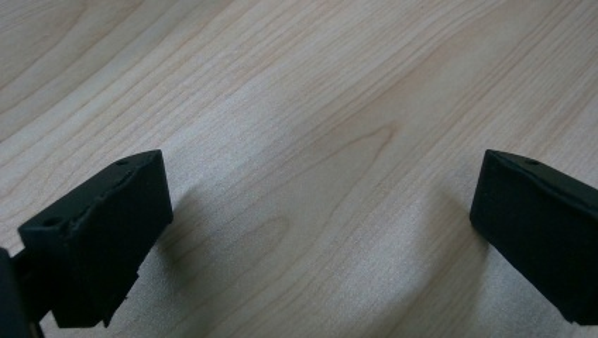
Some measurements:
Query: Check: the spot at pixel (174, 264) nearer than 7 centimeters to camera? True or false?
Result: false
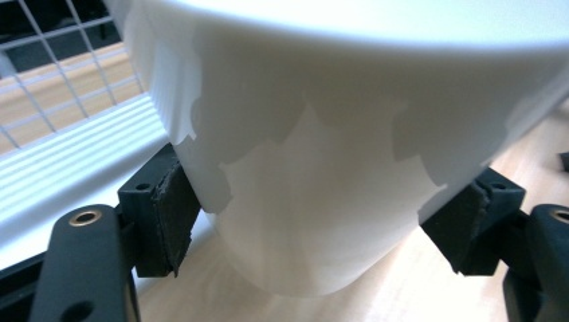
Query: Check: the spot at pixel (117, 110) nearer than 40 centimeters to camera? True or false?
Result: true
